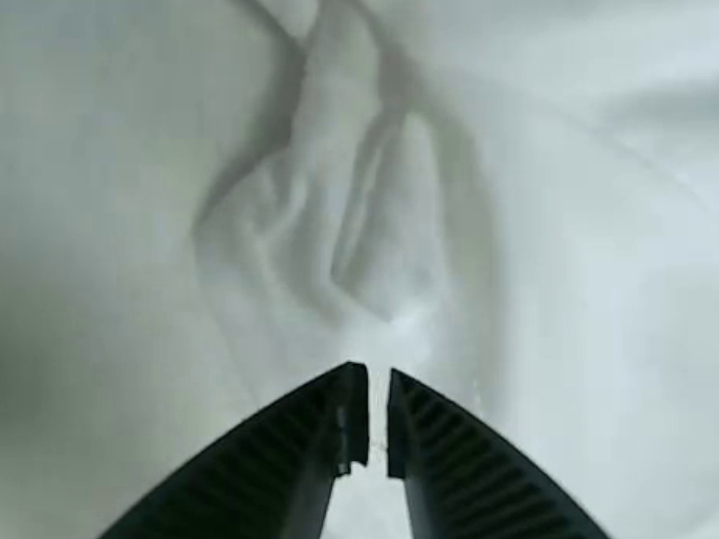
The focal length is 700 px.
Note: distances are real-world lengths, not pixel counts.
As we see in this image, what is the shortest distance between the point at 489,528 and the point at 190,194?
8.7 cm

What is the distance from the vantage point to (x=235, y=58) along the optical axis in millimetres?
132

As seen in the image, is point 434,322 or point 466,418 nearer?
point 466,418

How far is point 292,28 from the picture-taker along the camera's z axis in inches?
5.13

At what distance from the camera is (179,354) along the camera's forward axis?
15.1cm

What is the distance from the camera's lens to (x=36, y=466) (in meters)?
0.160

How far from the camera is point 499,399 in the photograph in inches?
5.99

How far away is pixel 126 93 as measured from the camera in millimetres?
135

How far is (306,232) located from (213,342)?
3.2cm

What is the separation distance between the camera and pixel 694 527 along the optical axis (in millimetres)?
160

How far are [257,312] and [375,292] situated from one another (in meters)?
0.025

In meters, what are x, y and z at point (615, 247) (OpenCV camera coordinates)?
(0.052, -0.004, 0.140)

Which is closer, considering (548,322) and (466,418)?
(466,418)

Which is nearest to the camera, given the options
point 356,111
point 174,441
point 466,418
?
point 466,418

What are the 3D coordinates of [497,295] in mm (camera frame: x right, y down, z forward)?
(29, 6, 145)

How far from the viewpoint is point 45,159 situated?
140 mm

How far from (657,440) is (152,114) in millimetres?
127

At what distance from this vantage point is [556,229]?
140mm

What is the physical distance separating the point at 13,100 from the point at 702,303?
0.142 metres

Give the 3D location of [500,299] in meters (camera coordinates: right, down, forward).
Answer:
(0.030, 0.006, 0.145)

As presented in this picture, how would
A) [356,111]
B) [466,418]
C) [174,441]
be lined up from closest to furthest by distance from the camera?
[466,418]
[356,111]
[174,441]

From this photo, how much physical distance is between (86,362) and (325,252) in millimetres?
57
